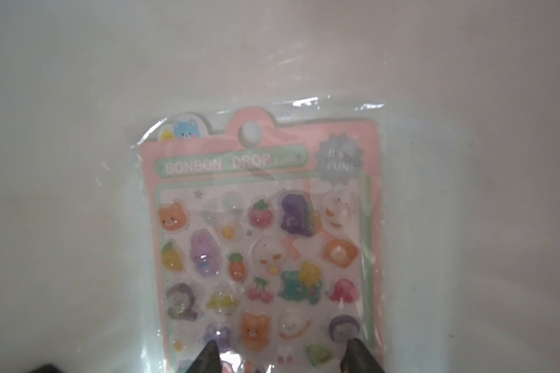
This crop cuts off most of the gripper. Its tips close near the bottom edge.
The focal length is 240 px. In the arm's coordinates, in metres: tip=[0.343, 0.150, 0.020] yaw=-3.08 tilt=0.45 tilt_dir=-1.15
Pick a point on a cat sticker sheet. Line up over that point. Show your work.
Cat sticker sheet: pixel (267, 207)
Where the gripper would land: (288, 349)
Gap right in the picture ≈ -0.009 m
Gap up in the picture ≈ 0.054 m
Picture right, in the arm's axes = (cos(yaw), sin(yaw)) = (cos(-3.08), sin(-3.08)) = (-0.998, -0.062)
Picture up, in the arm's axes = (-sin(yaw), cos(yaw)) = (0.062, -0.998)
Move = gap right × picture right + gap up × picture up = -0.009 × (-0.998, -0.062) + 0.054 × (0.062, -0.998) = (0.012, -0.053) m
New position = tip + move = (0.343, 0.150) + (0.012, -0.053) = (0.355, 0.097) m
Length of the move = √(0.012² + (-0.053)²) = 0.054 m
Lined up before moving (within 0.02 m)? 0.054 ≥ 0.02, so no
